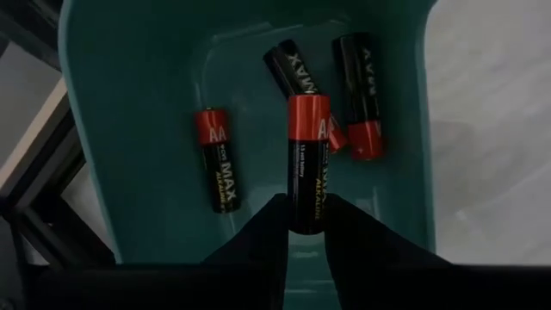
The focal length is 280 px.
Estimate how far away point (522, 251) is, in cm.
12.2
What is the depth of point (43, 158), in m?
0.152
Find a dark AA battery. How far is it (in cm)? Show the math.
Pixel: (353, 46)
Edges: (351, 34), (368, 159)
Size in the image = √((368 - 351)² + (159 - 34)²) = 126 px
Physical size ≈ 4.8 cm
Depth = focal length · physical size / size in the image = 280 · 4.8 / 126 = 10.7 cm
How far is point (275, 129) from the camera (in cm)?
13.3
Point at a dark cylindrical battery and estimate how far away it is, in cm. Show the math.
Pixel: (308, 106)
Edges: (307, 233), (309, 95)
Size in the image = √((309 - 307)² + (233 - 95)²) = 138 px
Physical size ≈ 4.6 cm
Depth = focal length · physical size / size in the image = 280 · 4.6 / 138 = 9.3 cm
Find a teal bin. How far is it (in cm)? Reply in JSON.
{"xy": [161, 57], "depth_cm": 11.5}
